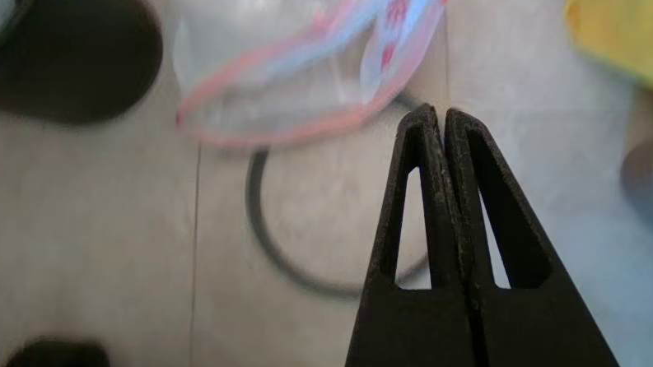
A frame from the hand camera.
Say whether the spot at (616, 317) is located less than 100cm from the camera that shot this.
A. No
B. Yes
B. Yes
